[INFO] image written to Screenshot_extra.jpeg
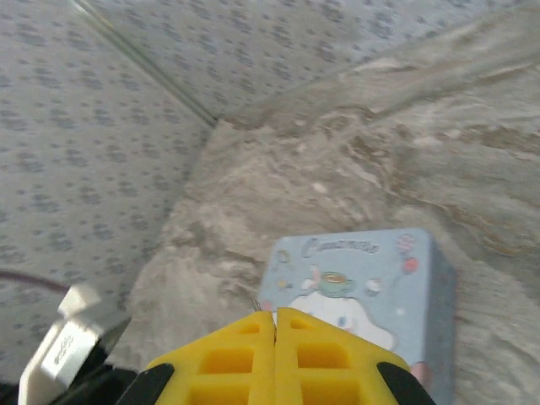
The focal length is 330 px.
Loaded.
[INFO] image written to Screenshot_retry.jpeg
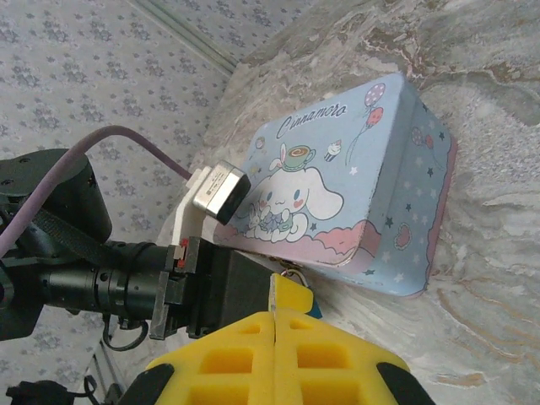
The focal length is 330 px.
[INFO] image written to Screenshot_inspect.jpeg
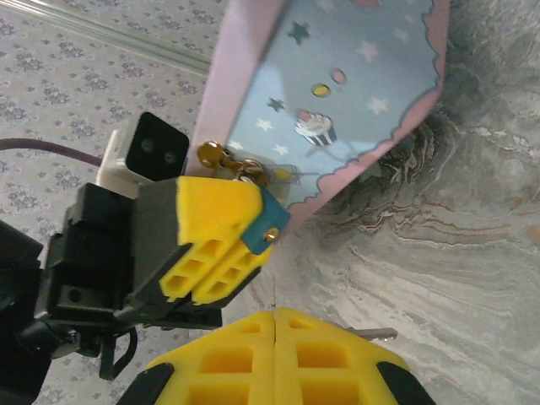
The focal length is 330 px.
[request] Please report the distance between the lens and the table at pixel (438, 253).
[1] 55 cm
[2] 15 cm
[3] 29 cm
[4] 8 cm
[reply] [2]
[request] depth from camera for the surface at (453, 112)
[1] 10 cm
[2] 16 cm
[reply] [2]
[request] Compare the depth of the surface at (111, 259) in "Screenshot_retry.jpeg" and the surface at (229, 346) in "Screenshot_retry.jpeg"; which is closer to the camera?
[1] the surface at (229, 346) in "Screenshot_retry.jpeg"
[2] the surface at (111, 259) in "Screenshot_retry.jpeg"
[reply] [1]
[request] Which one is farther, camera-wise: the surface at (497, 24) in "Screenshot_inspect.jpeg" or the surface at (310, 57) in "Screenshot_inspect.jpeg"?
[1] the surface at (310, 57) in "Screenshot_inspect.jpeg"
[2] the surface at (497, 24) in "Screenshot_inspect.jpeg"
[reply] [2]
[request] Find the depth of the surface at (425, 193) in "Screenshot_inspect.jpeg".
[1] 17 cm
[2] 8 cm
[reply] [1]
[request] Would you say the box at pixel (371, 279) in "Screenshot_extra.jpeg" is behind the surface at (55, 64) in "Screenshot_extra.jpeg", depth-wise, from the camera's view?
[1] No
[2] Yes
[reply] [1]
